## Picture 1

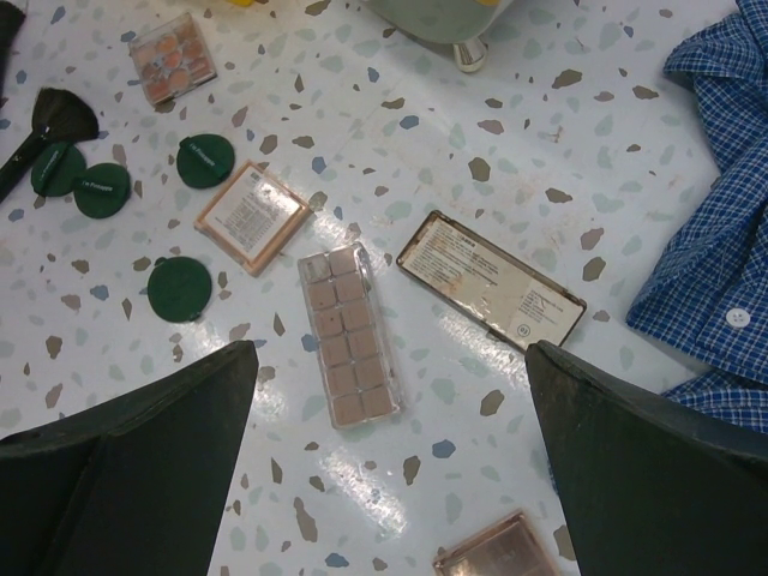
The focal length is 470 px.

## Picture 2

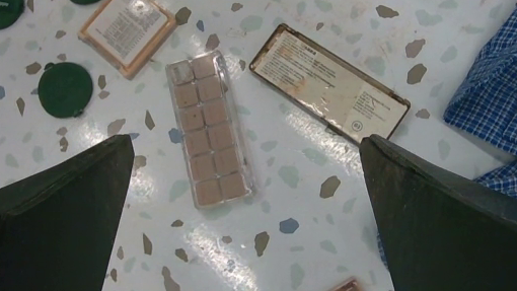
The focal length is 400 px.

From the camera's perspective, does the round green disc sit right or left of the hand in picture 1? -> left
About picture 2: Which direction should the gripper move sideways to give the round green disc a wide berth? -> right
